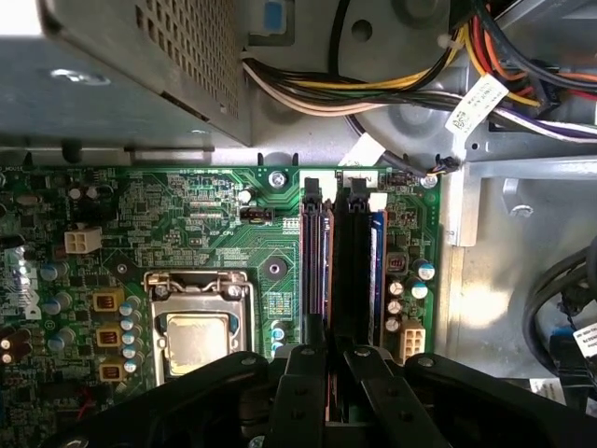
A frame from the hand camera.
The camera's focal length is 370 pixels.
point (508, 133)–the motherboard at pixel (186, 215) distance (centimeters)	16.1
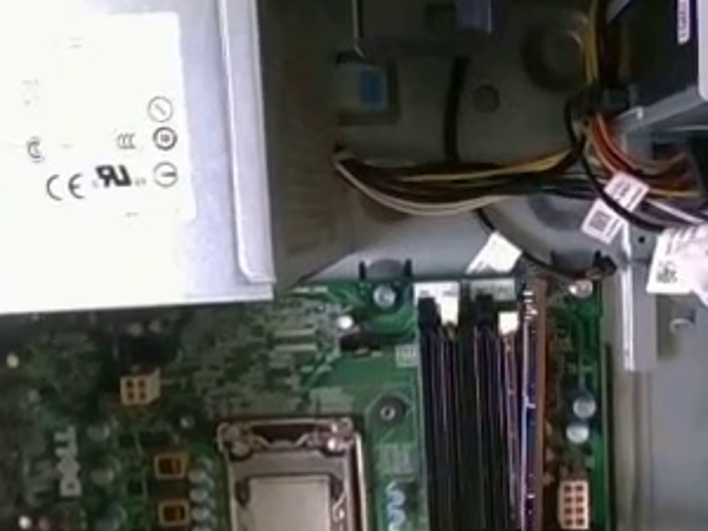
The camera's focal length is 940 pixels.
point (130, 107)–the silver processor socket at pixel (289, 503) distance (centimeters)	19.1
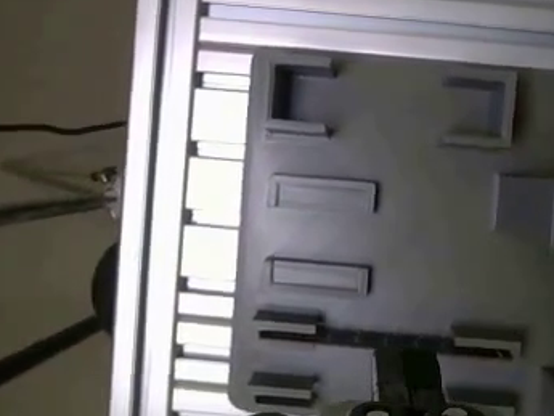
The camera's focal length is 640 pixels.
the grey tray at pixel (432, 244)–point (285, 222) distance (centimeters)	8.4
